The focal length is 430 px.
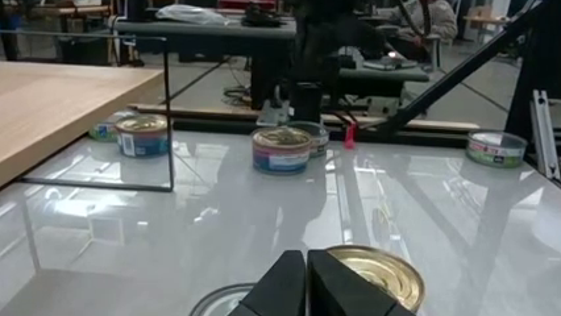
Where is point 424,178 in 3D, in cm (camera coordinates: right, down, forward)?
(20.1, 2.9, 60.3)

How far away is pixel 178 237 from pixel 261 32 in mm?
755

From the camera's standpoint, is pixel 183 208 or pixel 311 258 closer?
pixel 311 258

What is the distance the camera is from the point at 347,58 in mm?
1103

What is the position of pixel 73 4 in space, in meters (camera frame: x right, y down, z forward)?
(-1.969, -1.451, 4.083)

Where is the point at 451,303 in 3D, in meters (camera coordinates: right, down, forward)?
(0.142, 0.122, 0.351)

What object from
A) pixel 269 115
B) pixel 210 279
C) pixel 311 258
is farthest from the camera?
pixel 269 115

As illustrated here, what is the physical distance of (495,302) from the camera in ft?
1.17

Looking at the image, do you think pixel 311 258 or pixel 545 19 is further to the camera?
pixel 545 19

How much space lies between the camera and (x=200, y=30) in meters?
1.08

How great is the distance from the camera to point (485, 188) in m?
0.58

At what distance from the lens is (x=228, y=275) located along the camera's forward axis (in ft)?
1.21

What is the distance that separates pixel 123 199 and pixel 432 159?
1.513 ft

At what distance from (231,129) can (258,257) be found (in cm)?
39.0

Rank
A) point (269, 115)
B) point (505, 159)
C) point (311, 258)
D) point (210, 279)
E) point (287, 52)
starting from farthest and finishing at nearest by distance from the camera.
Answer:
point (287, 52)
point (269, 115)
point (505, 159)
point (210, 279)
point (311, 258)

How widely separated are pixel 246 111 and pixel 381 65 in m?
0.45

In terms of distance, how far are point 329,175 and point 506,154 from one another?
0.923 ft

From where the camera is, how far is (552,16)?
2.161 ft

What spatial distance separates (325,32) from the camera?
1.825 ft

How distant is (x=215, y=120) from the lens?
0.78m

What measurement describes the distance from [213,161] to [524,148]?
477 millimetres

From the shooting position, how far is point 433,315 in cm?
33.6
